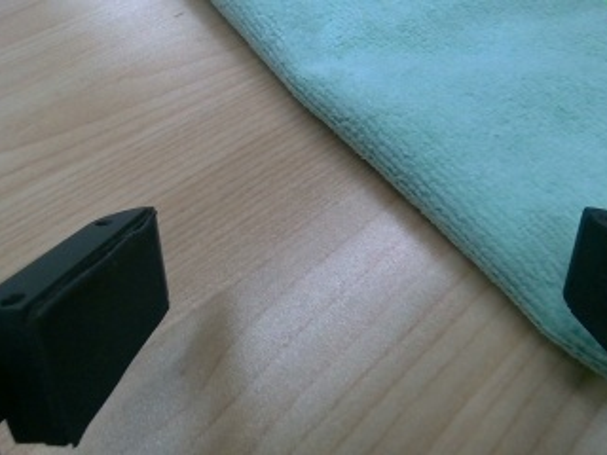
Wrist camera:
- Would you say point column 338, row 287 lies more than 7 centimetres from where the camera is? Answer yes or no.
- Yes
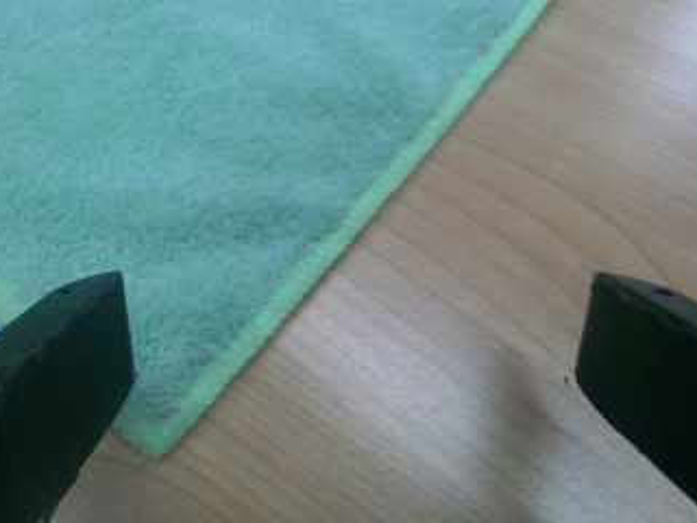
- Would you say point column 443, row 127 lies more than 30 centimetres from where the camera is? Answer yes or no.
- No
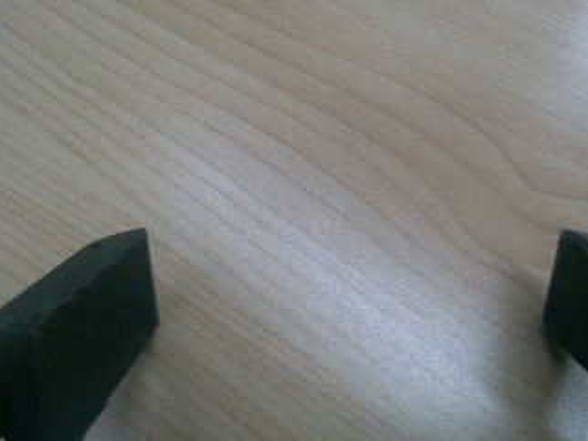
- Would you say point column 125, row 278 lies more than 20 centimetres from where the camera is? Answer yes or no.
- No
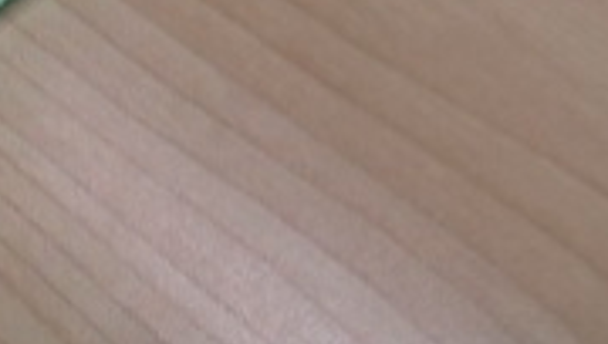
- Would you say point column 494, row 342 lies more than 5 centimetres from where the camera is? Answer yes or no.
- Yes
